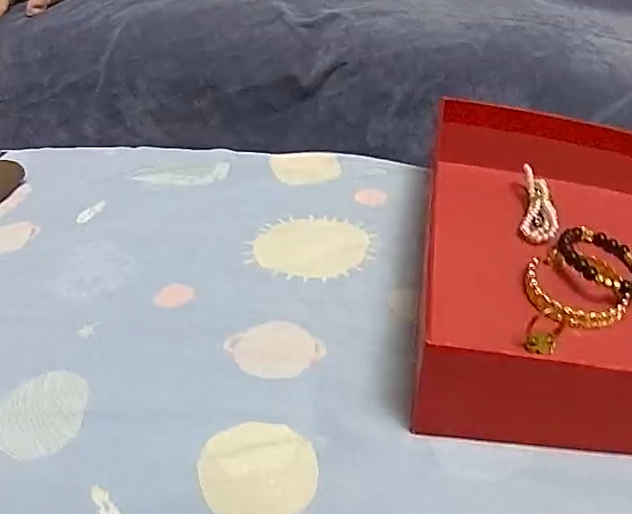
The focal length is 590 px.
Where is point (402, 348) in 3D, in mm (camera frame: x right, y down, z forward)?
(38, 40, 258)

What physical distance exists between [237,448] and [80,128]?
81.4 centimetres

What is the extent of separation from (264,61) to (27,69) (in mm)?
413

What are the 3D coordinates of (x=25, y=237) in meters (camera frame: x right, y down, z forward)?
(-0.182, -0.023, 0.343)

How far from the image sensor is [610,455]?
208mm

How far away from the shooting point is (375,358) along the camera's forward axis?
254mm

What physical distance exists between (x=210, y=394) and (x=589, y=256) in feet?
0.701

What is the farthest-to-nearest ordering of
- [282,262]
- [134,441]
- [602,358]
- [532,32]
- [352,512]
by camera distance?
[532,32] → [282,262] → [602,358] → [134,441] → [352,512]

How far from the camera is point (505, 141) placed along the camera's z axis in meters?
0.387

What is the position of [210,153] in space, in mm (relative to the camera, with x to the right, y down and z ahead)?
(-76, -76, 418)

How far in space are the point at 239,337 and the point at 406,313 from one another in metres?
0.079

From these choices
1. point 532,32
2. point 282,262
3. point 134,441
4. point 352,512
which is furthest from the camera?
point 532,32

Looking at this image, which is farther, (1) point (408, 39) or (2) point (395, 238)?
(1) point (408, 39)

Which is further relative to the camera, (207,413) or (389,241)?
(389,241)

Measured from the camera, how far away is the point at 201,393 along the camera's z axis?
9.38 inches

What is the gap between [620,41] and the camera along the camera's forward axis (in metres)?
0.768

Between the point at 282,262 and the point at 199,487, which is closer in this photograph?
the point at 199,487

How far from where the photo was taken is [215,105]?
2.758 ft

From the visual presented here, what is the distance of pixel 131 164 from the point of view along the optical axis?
408 mm

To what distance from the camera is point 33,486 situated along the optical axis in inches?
7.96

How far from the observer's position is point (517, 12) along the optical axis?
0.819 m

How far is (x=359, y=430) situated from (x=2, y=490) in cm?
14.8

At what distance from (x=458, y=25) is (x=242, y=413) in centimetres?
69.4
